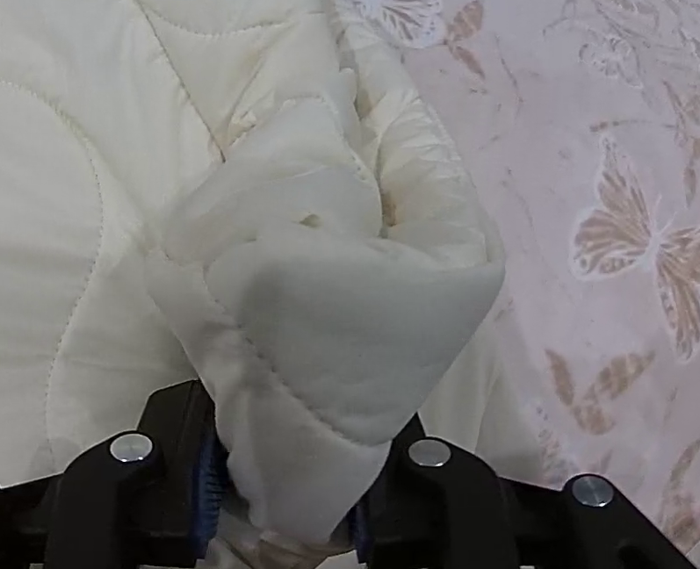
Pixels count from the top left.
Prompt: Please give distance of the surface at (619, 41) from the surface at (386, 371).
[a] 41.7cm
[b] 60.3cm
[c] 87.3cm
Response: a

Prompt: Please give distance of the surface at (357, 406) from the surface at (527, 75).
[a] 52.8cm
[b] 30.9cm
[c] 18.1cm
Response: b

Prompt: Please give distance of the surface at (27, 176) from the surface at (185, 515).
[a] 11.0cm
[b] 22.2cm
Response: a

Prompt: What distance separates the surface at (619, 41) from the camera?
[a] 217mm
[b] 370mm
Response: b

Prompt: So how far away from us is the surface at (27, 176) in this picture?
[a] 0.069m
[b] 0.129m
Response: b

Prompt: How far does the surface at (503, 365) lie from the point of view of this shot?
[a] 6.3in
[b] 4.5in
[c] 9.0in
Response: c

